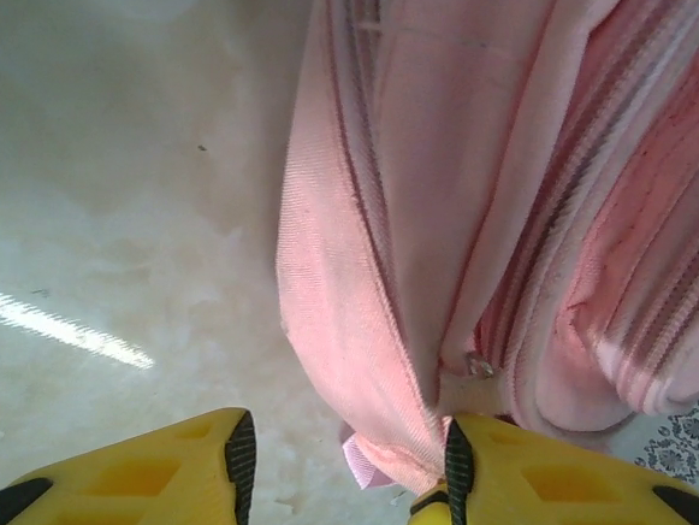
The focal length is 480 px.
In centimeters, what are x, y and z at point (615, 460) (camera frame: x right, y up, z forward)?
(4.0, -3.0, 7.1)

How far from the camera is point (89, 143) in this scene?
117 mm

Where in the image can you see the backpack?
(475, 184)

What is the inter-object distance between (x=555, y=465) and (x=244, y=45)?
12.2 centimetres

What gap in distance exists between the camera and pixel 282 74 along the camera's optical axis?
0.139m

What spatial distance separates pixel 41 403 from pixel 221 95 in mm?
106

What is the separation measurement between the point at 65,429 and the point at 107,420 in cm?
1.2

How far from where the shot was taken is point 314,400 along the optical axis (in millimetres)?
221

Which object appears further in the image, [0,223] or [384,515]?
[384,515]

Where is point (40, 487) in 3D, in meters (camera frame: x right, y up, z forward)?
(-0.041, -0.030, 0.062)

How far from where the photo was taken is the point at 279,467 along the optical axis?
229mm

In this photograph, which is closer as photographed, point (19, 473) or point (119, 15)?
point (119, 15)

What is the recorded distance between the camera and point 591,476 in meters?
0.068

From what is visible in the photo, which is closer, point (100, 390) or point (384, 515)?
point (100, 390)

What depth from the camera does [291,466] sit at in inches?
9.23

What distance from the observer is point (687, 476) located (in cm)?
67.6

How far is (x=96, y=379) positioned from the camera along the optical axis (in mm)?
148

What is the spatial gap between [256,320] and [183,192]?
60 mm
